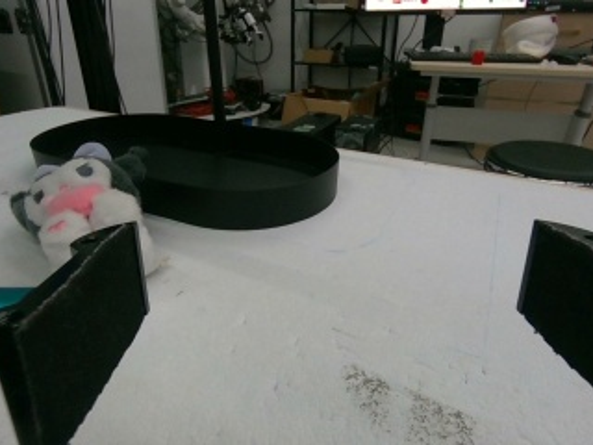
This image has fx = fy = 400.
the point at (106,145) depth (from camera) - 0.438 m.
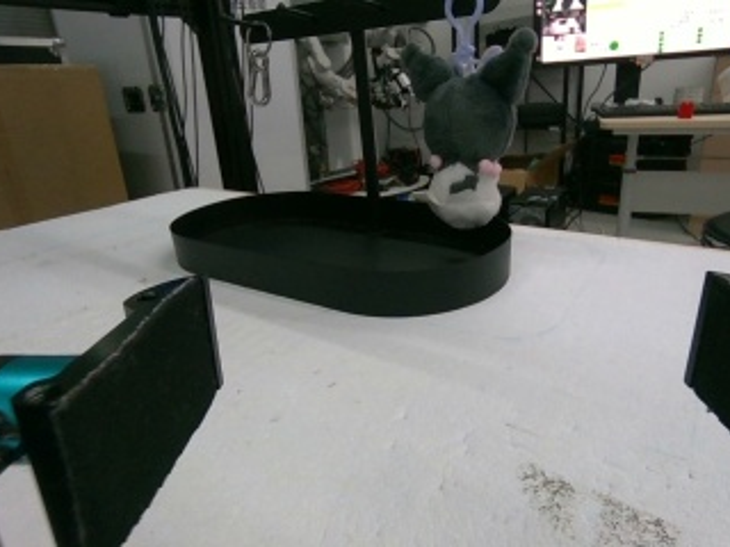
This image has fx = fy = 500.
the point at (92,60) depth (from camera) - 2.248 m.
